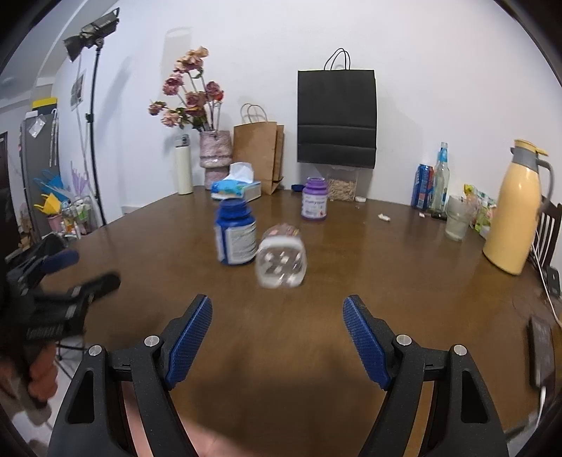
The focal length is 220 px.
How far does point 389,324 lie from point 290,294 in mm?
133

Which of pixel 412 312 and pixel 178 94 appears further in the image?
pixel 178 94

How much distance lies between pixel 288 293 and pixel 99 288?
22.3 cm

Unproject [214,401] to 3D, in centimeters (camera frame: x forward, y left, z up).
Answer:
(14.1, 5.4, -14.0)

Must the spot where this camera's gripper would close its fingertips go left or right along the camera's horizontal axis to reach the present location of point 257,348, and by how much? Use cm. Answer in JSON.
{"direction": "left", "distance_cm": 2.2}

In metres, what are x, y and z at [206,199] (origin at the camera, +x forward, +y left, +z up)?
(0.700, 0.243, 0.132)

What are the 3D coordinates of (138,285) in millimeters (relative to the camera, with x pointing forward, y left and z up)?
(277, 215, -73)

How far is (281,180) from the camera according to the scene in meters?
0.836

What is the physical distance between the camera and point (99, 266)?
31.3cm

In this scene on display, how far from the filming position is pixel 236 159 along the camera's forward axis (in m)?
0.799

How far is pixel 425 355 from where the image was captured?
63mm

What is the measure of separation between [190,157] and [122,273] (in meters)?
0.584

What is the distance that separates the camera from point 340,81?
0.515 m

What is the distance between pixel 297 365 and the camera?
0.180 meters

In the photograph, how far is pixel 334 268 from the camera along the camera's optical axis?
336mm

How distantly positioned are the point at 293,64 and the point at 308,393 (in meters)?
0.919

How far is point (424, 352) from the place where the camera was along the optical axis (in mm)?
60

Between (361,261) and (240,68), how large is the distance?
2.822 ft

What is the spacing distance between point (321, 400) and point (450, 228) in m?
0.547

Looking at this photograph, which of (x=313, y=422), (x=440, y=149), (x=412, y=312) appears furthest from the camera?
(x=440, y=149)

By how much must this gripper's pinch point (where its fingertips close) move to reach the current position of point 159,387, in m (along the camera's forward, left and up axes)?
(-0.081, 0.038, -0.010)

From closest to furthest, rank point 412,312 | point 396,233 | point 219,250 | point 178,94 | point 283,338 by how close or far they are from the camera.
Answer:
point 283,338 < point 412,312 < point 219,250 < point 396,233 < point 178,94

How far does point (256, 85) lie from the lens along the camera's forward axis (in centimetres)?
69.3

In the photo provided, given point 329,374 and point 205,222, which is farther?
point 205,222

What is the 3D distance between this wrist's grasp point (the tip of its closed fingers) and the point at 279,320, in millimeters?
121

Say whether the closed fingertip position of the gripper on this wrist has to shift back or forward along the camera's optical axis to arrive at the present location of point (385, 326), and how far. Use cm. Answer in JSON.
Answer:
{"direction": "back", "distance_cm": 4.8}
